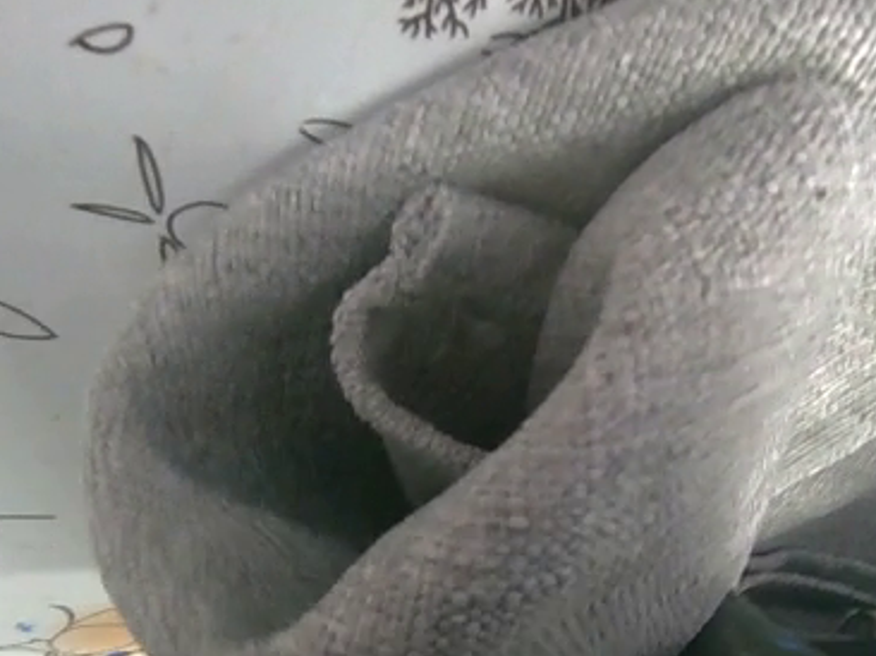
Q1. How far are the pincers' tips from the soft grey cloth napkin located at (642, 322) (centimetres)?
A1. That's about 7.8 cm.

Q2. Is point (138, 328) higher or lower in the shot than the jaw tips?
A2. Point (138, 328) is higher in the shot.

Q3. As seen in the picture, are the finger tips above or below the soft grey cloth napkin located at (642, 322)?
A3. In the picture, the finger tips are below the soft grey cloth napkin located at (642, 322).

